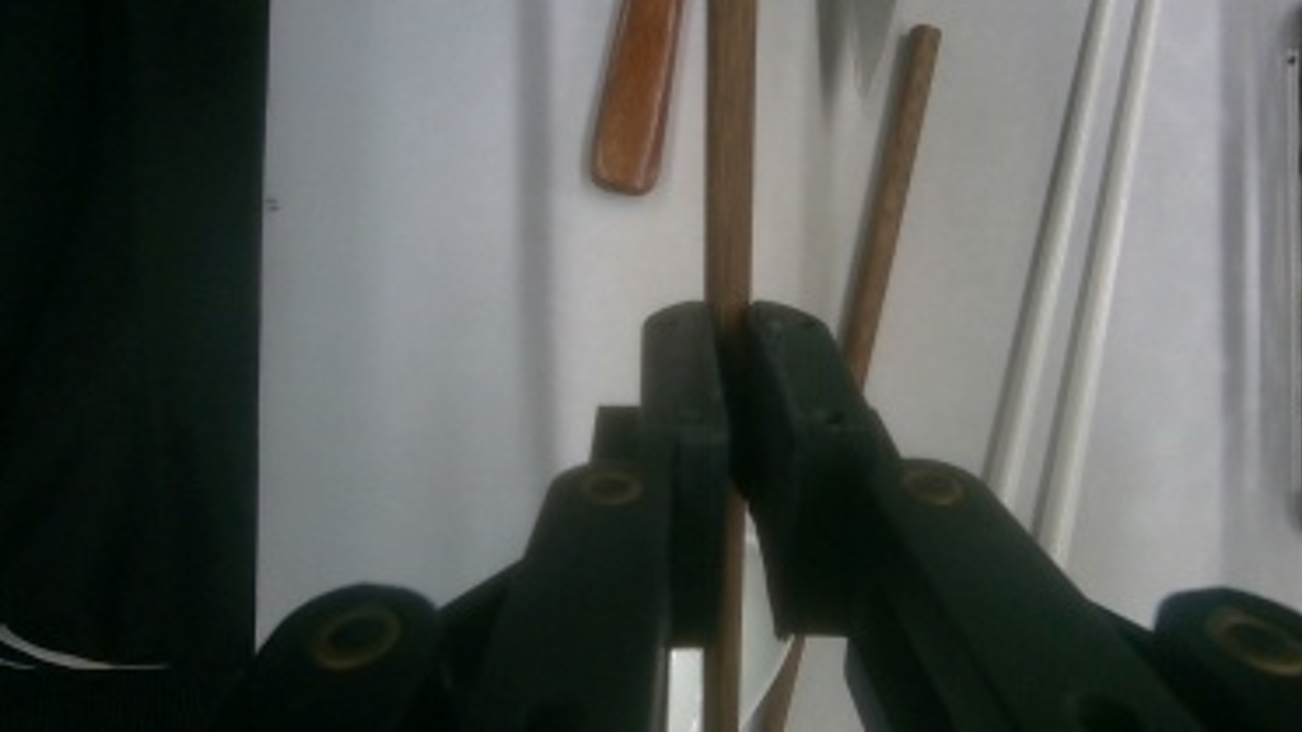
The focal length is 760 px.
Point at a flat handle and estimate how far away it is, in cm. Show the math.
Location: (645, 40)
Edge pixels: (615, 36), (674, 45)
Apparent size = √((674 - 615)² + (45 - 36)²) = 60 px
True size ≈ 1.3 cm
Depth = focal length · true size / apparent size = 760 · 1.3 / 60 = 16.5 cm
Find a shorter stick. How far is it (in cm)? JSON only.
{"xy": [890, 176], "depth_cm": 18.7}
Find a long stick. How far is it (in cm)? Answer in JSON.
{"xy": [726, 103], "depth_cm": 8.9}
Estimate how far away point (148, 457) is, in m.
0.20
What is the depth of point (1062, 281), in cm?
19.6
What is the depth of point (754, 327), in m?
0.09
